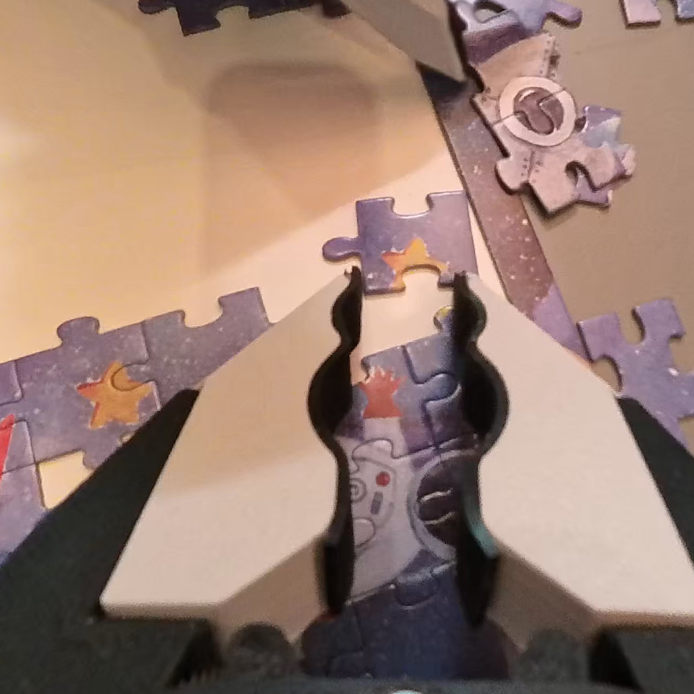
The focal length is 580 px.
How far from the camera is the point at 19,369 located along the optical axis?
0.522 feet

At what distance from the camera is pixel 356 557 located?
0.472 feet

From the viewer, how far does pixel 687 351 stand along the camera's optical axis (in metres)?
0.148

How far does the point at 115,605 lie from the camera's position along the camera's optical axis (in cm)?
6.8

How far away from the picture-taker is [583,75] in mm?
166

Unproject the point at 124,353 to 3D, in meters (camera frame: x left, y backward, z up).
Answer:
(0.056, -0.158, -0.001)

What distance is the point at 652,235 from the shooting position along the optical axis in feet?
0.510

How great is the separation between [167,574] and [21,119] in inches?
6.13

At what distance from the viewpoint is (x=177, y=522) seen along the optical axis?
2.99 inches

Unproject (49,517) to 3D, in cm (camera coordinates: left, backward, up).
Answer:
(3.7, -7.8, -2.1)

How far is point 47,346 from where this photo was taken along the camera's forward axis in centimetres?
16.1

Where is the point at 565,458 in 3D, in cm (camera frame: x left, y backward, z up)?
(-3.1, -7.9, -1.6)

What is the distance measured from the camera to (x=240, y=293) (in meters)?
0.160
